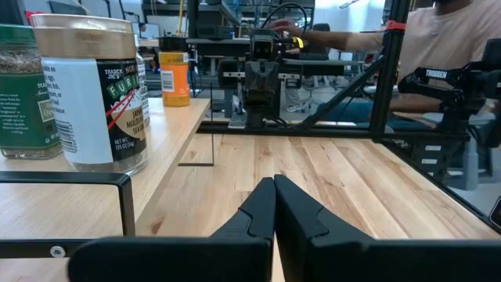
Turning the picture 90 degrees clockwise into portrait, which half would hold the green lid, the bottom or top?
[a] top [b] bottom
a

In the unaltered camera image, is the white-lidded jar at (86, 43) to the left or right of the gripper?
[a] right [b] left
b

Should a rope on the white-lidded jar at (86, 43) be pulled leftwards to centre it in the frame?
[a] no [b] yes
a

